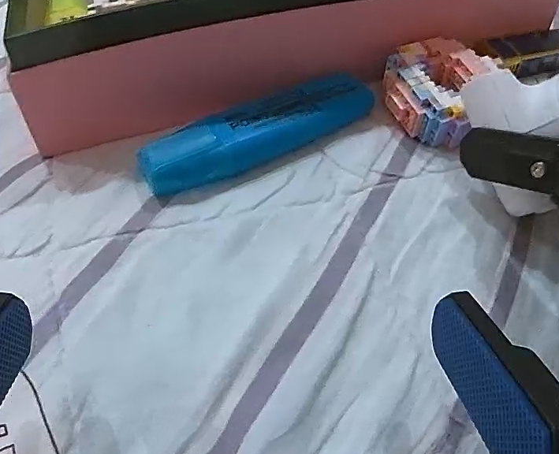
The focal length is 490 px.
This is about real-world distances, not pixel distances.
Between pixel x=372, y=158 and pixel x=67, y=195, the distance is 12.1 centimeters.
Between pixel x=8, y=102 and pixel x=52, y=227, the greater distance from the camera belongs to pixel x=8, y=102.
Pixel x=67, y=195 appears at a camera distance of 17.2 centimeters.
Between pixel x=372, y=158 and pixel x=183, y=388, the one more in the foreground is pixel x=183, y=388.
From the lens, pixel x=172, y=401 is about 13.4 centimeters away.
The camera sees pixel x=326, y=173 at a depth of 18.6 centimeters.
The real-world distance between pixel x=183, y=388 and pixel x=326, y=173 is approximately 9.6 centimeters.
